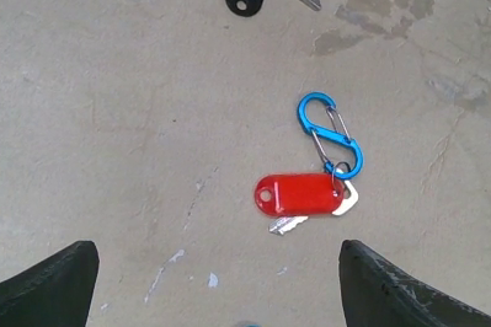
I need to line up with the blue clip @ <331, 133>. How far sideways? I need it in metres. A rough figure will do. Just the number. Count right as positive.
0.06

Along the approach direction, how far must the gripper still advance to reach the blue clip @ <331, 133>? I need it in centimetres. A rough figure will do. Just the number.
11

